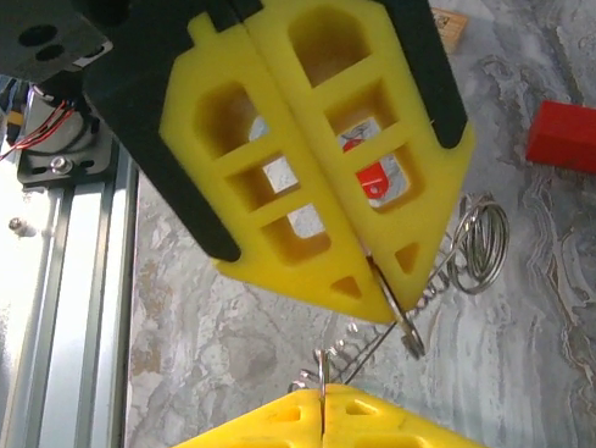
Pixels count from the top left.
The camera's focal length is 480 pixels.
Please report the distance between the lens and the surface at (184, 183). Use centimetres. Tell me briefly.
From where the picture was taken, the surface at (184, 183) is about 7.9 cm away.

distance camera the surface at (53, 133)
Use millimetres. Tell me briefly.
The distance between the lens and the surface at (53, 133) is 359 mm.

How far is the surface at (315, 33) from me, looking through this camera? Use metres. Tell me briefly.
Measured from the camera, the surface at (315, 33) is 0.074 m away.

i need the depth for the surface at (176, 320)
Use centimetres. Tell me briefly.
Seen from the camera, the surface at (176, 320) lies at a depth of 29.2 cm.

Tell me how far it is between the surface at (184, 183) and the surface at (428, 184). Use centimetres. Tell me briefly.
The distance separating the surface at (184, 183) and the surface at (428, 184) is roughly 4.1 cm.

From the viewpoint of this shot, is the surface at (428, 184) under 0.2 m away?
yep

